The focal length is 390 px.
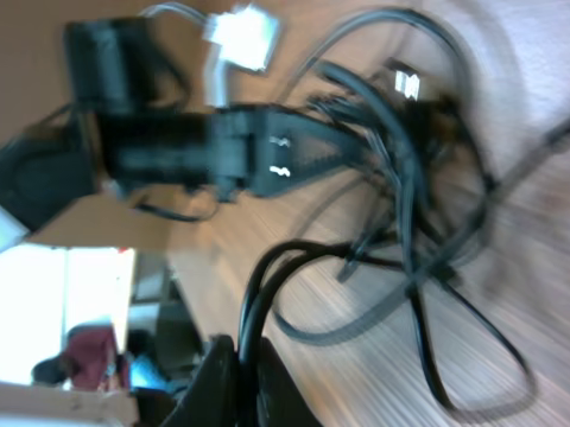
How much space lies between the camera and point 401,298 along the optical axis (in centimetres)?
29.7

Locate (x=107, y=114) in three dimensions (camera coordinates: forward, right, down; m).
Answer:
(0.273, -0.132, -0.074)

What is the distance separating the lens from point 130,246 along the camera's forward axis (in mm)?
905

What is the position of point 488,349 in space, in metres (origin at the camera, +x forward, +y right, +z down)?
(0.240, 0.120, 0.081)

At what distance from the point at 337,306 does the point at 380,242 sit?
83 millimetres

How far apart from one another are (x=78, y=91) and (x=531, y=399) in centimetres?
33.9

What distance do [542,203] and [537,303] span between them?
0.054 metres

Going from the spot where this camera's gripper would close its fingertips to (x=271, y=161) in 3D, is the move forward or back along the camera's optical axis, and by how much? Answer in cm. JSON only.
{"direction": "forward", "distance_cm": 17.8}

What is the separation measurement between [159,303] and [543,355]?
240.3 centimetres

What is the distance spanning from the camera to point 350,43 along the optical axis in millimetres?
357

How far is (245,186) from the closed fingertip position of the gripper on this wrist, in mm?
193

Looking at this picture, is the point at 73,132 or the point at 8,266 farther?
the point at 8,266

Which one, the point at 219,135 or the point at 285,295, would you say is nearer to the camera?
the point at 219,135

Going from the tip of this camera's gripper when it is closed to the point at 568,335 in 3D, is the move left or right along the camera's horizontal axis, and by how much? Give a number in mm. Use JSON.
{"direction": "right", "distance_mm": 151}

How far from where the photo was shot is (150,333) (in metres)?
2.386

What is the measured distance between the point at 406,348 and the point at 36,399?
34.9 centimetres

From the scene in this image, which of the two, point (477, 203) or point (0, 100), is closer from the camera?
point (477, 203)

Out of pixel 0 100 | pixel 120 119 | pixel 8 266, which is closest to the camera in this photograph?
pixel 120 119

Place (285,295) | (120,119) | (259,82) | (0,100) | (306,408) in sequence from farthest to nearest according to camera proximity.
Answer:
1. (0,100)
2. (259,82)
3. (285,295)
4. (120,119)
5. (306,408)

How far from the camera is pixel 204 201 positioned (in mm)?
691

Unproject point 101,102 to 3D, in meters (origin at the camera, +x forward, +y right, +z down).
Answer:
(0.266, -0.133, -0.081)

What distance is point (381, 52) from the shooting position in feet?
1.060

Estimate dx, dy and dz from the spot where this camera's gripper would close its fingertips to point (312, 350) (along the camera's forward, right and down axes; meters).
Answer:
(0.297, 0.037, 0.103)

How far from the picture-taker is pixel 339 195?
0.365m

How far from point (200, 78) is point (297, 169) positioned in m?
0.546

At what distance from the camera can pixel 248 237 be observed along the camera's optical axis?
1.725ft

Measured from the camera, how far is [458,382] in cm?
25.6
